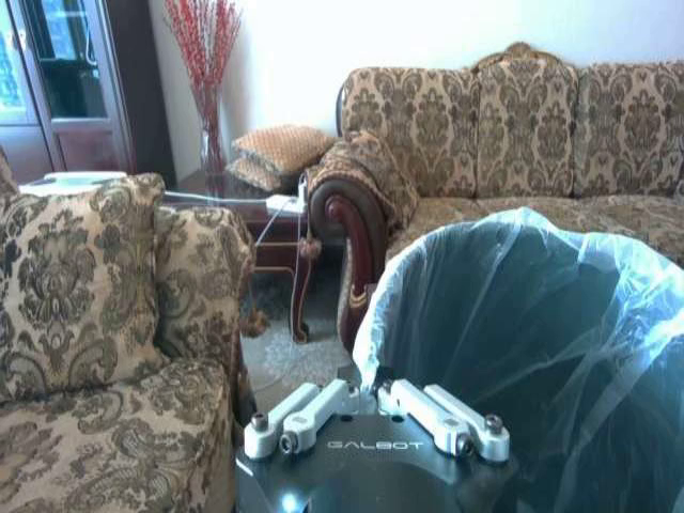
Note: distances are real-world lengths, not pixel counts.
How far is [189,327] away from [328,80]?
5.280 feet

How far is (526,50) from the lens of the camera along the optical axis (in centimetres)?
201.2

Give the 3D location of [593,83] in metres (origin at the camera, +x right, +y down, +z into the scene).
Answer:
(1.346, -0.699, 1.859)

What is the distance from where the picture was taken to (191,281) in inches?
36.69

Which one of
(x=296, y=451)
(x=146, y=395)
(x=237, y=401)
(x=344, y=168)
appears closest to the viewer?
(x=296, y=451)

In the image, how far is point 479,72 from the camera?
1.968 m

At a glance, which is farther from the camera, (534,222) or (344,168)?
(344,168)

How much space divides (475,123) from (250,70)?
137.8 cm

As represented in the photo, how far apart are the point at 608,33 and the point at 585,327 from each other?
2506 mm

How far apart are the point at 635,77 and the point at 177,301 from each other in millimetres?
2335

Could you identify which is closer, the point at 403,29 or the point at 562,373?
the point at 562,373

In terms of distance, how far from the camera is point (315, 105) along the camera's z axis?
221.4 centimetres

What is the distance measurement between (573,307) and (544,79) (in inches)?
79.59

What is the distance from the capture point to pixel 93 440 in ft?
2.262

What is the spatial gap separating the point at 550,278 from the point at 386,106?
177.5cm

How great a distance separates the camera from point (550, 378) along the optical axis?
247 millimetres

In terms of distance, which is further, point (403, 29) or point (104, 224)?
point (403, 29)

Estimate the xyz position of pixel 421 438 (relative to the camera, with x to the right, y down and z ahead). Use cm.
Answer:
(2.9, 5.2, 13.2)

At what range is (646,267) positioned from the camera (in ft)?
0.684

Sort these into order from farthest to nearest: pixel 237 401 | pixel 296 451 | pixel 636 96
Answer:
pixel 636 96
pixel 237 401
pixel 296 451

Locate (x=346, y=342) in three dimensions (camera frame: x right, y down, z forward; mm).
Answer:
(9, 294, 1590)

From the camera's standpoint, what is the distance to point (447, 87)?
1888 mm

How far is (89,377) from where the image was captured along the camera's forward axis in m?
0.801
